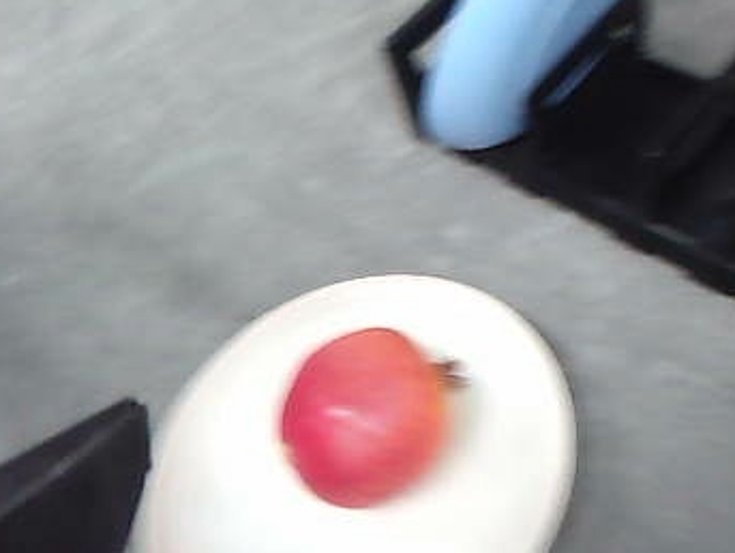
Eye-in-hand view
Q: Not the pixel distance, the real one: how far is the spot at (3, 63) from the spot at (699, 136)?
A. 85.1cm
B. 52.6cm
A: B. 52.6cm
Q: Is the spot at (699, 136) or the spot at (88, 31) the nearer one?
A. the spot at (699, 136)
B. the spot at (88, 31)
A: A. the spot at (699, 136)
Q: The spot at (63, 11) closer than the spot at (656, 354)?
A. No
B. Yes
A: A. No
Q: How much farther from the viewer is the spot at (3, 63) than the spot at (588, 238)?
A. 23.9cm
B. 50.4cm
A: A. 23.9cm
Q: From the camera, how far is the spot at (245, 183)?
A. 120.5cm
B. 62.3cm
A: B. 62.3cm
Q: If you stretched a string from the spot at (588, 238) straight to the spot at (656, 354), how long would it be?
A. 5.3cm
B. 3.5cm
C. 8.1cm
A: C. 8.1cm
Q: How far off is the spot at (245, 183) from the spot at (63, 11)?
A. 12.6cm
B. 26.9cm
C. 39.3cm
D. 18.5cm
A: B. 26.9cm
